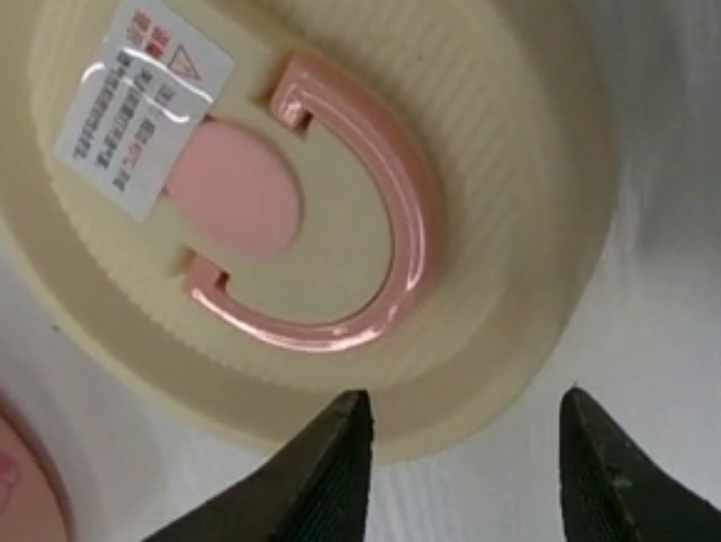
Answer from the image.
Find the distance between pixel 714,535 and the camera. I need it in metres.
It's 0.087 m away.
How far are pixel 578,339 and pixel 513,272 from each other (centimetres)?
2.6 cm
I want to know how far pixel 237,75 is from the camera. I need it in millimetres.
152 mm, roughly.
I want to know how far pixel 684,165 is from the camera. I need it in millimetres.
Approximately 146 mm.
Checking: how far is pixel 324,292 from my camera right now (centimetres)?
About 16.8 cm.
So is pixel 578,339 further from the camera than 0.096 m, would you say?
Yes.
